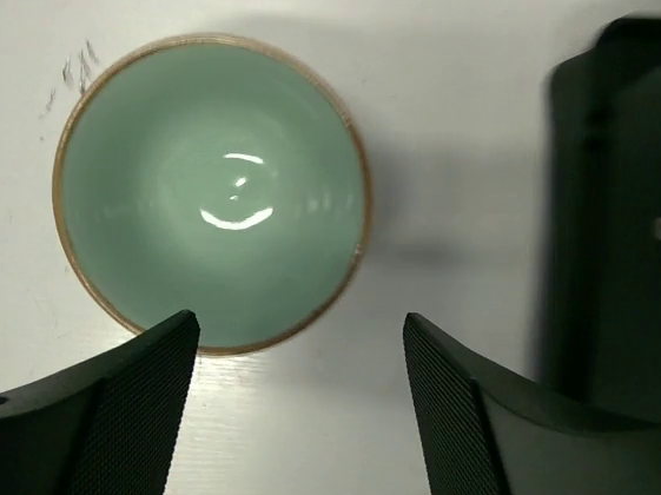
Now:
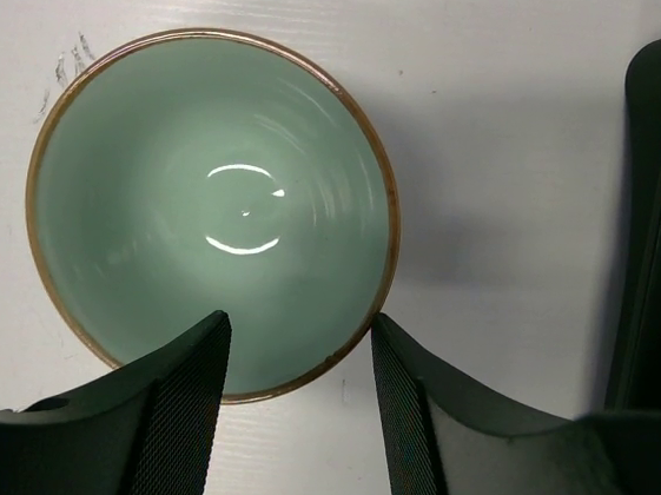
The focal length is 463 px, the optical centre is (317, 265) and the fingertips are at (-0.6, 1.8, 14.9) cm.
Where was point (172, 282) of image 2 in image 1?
[168, 252]
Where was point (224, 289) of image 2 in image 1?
[216, 260]
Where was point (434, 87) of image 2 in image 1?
[393, 93]
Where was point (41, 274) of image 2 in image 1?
[64, 244]
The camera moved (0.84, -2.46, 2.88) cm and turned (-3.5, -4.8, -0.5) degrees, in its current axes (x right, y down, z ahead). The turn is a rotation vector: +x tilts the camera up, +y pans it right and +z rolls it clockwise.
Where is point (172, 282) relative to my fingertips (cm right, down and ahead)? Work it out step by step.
Match in image 1: (168, 252)
Lens distortion: small
With the camera's turn undone = (168, 252) rotated by (3.5, 4.8, 0.5) degrees = (210, 223)
Parallax in y = 223 − 282 = -59 px
Pixels from centre = 223 − 265 = -42 px
Depth = (focal length × move down − pixels from centre × move ahead) ÷ parallax = (463 × (-2.46) − (-42) × 2.88) ÷ (-59) = (-1138.98 − (-120.96)) ÷ (-59) = -1018.02 ÷ (-59) = 17.3 cm
Right of the camera = (x − centre x) × depth ÷ focal length = (172 − 317) × 17.3 ÷ 463 = -5.4 cm
Down from the camera = (y − centre y) × depth ÷ focal length = (282 − 265) × 17.3 ÷ 463 = 0.6 cm
Offset = (right, down, depth) − fingertips = (-5.4, 0.6, 17.3) − (-0.6, 1.8, 14.9) = (-4.8, -1.2, 2.4) cm
Would the fingertips close on that exact spot? no
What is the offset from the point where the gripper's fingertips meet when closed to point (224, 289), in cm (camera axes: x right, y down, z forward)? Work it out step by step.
Match in image 1: (216, 260)
Lens distortion: small
With the camera's turn undone = (216, 260) rotated by (3.5, 4.8, 0.5) degrees = (256, 231)
Parallax in y = 231 − 289 = -58 px
Pixels from centre = 231 − 265 = -34 px
Depth = (focal length × move down − pixels from centre × move ahead) ÷ parallax = (463 × (-2.46) − (-34) × 2.88) ÷ (-58) = (-1138.98 − (-97.92)) ÷ (-58) = -1041.06 ÷ (-58) = 17.9 cm
Right of the camera = (x − centre x) × depth ÷ focal length = (224 − 317) × 17.9 ÷ 463 = -3.6 cm
Down from the camera = (y − centre y) × depth ÷ focal length = (289 − 265) × 17.9 ÷ 463 = 0.9 cm
Offset = (right, down, depth) − fingertips = (-3.6, 0.9, 17.9) − (-0.6, 1.8, 14.9) = (-3.0, -0.9, 3.0) cm
Would the fingertips close on that exact spot? no
